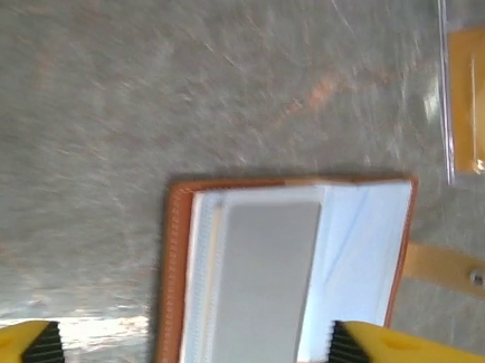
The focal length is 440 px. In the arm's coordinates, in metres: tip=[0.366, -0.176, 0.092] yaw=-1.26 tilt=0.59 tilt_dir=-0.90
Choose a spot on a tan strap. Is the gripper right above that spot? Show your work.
Tan strap: pixel (452, 269)
Going straight down, the gripper lands at: (79, 229)
Offset right in the image: about 0.201 m
Offset up in the image: about -0.058 m
Image right, in the arm's axes = (cos(yaw), sin(yaw)) = (cos(-1.26), sin(-1.26)) = (0.306, -0.952)
Image up, in the arm's axes = (-sin(yaw), cos(yaw)) = (0.952, 0.306)
Move = offset right * image right + offset up * image up = 0.201 * (0.306, -0.952) + (-0.058) * (0.952, 0.306) = (0.006, -0.209) m
New position = tip + move = (0.366, -0.176) + (0.006, -0.209) = (0.372, -0.385) m
Length of the move = sqrt(0.006^2 + (-0.209)^2) = 0.209 m
Lined up (within 0.02 m)? 0.209 >= 0.02, so no
